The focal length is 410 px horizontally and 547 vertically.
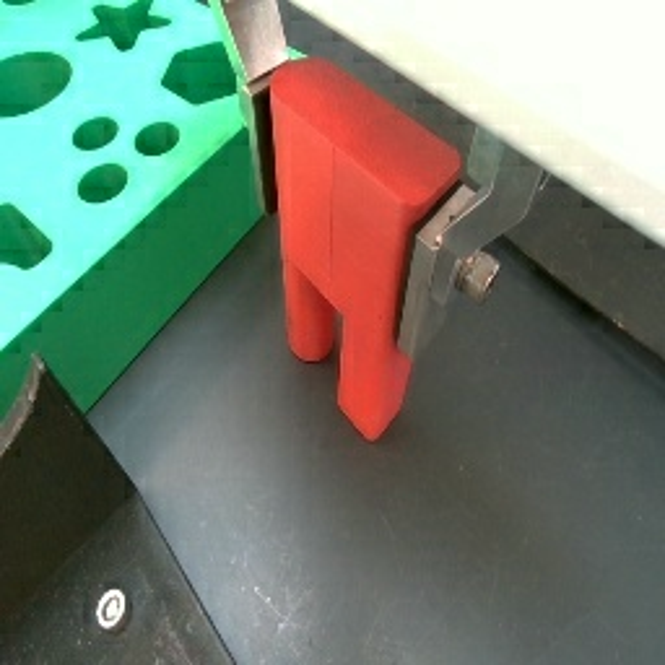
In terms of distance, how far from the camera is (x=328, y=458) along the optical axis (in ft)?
0.58

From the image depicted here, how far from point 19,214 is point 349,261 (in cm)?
14.9

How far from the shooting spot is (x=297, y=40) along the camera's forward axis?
307mm

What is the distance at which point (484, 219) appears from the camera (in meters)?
0.10

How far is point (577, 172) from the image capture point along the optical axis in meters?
0.07

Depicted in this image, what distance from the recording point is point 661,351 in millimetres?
193

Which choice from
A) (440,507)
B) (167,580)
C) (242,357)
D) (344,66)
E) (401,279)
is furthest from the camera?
(344,66)

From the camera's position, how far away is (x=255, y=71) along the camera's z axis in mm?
135

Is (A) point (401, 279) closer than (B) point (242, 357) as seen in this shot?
Yes

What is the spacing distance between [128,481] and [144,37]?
0.20 metres

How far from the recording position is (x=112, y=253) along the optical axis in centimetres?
16.5

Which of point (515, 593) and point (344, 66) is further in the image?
point (344, 66)

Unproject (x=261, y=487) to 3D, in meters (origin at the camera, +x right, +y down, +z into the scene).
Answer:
(-0.027, 0.049, 0.171)

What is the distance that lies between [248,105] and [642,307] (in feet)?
0.65

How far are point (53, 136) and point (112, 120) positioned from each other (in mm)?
28

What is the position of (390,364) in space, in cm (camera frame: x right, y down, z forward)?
(2.4, 0.9, 14.9)

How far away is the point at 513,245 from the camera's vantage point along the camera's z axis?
0.23m

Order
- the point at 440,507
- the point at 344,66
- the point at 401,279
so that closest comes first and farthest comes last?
the point at 401,279 → the point at 440,507 → the point at 344,66

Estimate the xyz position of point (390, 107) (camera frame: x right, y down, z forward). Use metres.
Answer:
(0.020, -0.051, 0.123)

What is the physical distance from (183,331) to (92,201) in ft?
0.20

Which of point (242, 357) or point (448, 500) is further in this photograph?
point (242, 357)

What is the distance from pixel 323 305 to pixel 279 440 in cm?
4.9

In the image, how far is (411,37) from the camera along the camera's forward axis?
7.6 centimetres
